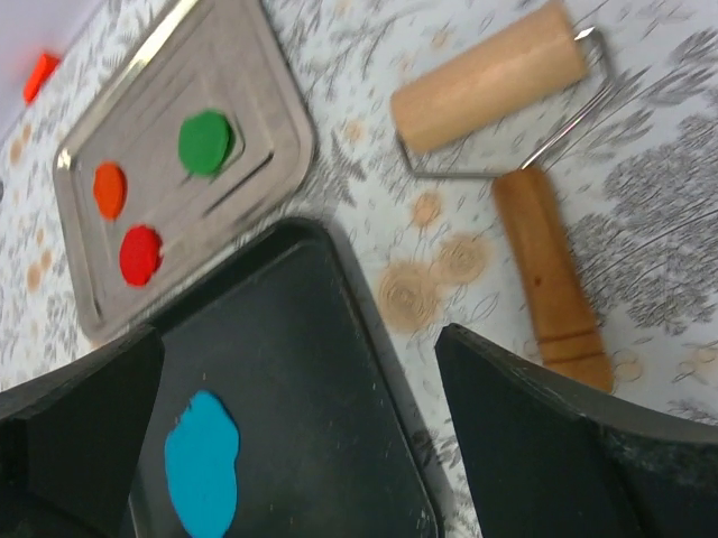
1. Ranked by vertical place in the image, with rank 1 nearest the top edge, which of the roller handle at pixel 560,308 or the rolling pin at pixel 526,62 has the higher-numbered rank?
The roller handle
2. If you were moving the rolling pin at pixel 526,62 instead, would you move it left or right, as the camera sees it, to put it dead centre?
Left
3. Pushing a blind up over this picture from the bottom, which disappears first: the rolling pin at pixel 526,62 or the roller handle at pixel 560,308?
The roller handle
